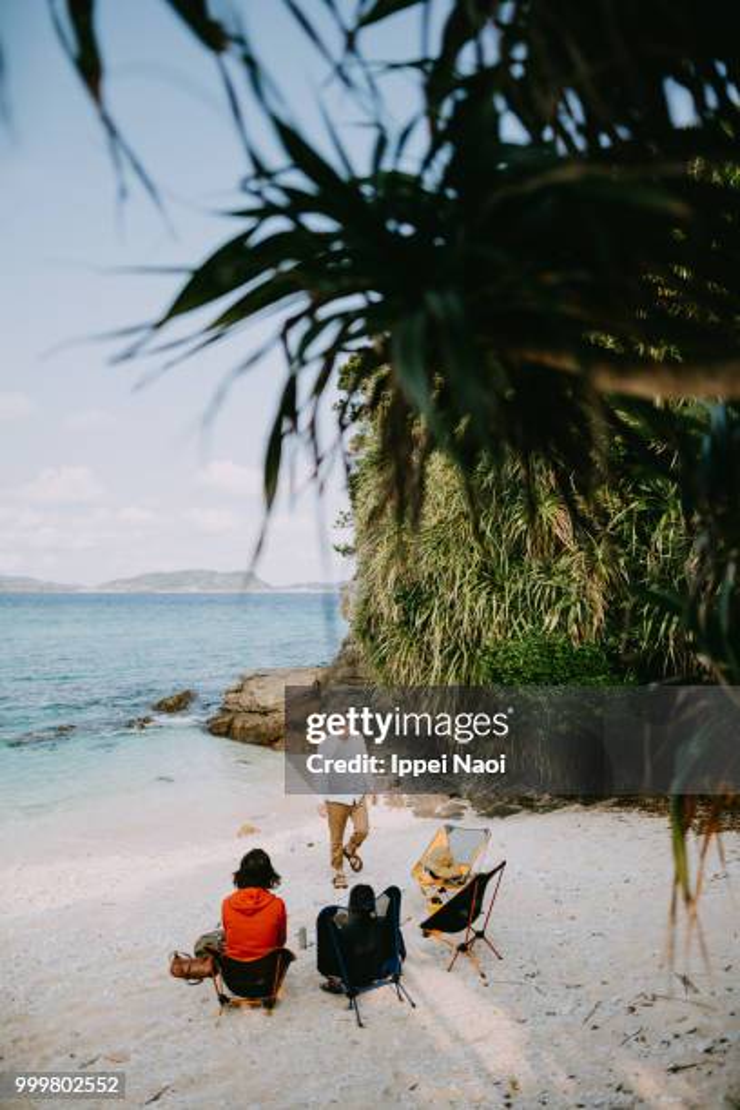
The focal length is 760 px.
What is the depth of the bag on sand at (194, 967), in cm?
521.5
